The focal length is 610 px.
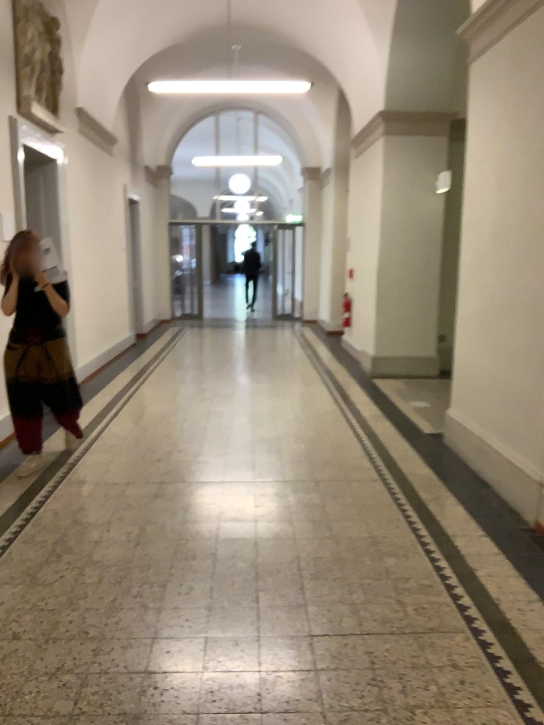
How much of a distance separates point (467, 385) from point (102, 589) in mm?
2864

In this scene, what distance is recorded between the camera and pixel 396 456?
14.2ft

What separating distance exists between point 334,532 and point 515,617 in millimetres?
993

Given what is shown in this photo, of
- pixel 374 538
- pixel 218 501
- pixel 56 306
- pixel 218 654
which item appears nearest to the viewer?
pixel 218 654

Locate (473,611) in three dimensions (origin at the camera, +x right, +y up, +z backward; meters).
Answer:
(0.82, -1.03, -2.50)

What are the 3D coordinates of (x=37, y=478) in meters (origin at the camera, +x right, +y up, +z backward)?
(-1.50, -0.75, -3.88)

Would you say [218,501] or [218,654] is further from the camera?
[218,501]

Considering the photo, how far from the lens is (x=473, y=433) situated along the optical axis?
4191mm

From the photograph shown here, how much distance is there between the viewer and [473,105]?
4.15 meters

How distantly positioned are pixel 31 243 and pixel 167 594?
2.48m

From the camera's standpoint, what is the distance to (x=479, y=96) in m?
4.09

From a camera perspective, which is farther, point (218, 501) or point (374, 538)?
point (218, 501)

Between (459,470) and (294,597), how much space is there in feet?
6.24

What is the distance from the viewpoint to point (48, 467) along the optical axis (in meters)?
4.07

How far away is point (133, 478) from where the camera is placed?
392 centimetres

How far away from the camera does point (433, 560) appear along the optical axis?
2902 mm

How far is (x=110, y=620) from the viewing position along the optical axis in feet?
7.91

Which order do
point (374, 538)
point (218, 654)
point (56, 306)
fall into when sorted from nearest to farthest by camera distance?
point (218, 654) → point (374, 538) → point (56, 306)

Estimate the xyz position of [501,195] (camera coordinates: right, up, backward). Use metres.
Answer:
(1.41, 1.02, -3.76)

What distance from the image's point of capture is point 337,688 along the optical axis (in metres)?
2.05

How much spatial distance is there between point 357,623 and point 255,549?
0.73 m

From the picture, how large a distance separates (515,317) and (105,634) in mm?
2696
